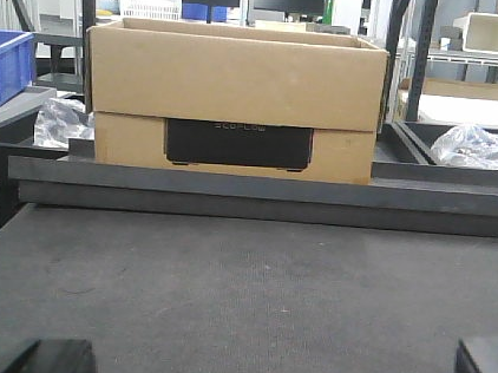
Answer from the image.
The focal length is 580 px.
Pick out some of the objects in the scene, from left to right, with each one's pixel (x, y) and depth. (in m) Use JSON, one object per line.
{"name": "clear plastic bag", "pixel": [58, 120], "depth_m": 1.423}
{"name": "brown cardboard box", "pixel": [148, 76], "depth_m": 0.893}

